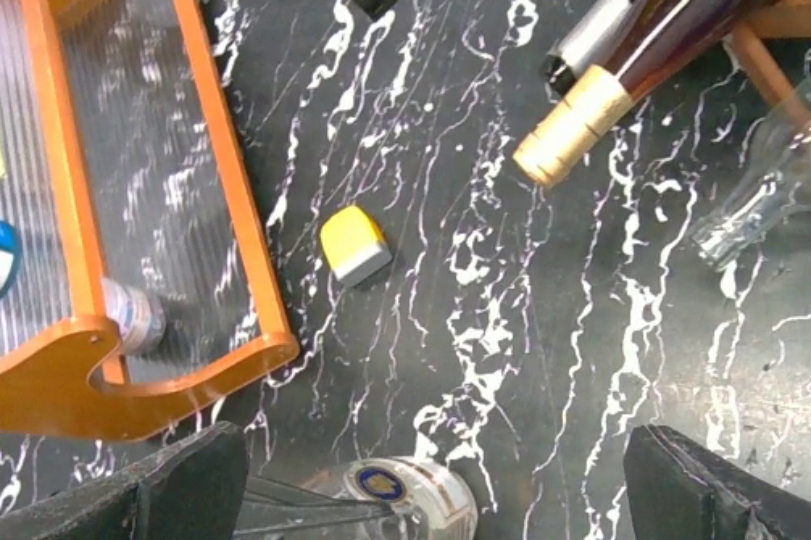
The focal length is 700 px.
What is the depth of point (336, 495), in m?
0.319
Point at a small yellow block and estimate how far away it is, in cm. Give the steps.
Location: (353, 244)
Endpoints: (334, 216), (371, 273)
Apparent size = √((371 - 334)² + (273 - 216)²) = 68 px
Real size ≈ 5.4 cm
Depth = focal length × real size / apparent size = 700 × 5.4 / 68 = 55.6 cm
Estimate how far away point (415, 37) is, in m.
0.573
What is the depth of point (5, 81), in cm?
52.0
